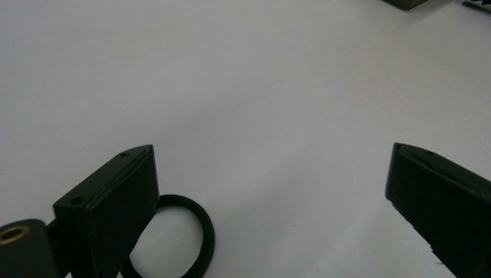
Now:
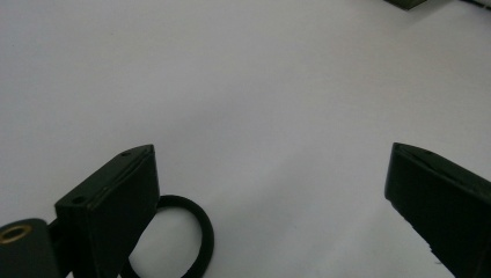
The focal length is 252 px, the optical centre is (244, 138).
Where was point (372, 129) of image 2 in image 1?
[372, 128]
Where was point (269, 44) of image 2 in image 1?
[269, 44]
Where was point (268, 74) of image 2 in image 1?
[268, 74]
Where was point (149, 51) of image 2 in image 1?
[150, 51]
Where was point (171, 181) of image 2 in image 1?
[171, 180]
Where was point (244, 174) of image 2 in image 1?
[245, 173]
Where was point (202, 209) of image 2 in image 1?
[202, 208]
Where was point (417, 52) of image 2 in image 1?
[417, 53]
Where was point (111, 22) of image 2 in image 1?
[111, 22]
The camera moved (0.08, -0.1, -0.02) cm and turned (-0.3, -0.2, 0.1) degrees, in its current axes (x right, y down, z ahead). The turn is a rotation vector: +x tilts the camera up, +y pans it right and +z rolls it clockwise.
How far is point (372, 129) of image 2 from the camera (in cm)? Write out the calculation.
In image 1: (372, 128)
Lens distortion: small
With the camera's turn undone = (372, 128) rotated by (0.3, 0.2, -0.1) degrees = (373, 126)
Parallax in y = 126 - 129 = -3 px, too small to triangulate
Depth by eye ≈ 17.7 cm
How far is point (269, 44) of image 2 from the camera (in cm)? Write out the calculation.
In image 1: (269, 44)
Lens distortion: small
With the camera's turn undone = (269, 44) rotated by (0.3, 0.2, -0.1) degrees = (270, 42)
Parallax in y = 42 - 44 = -2 px, too small to triangulate
Depth by eye ≈ 23.1 cm
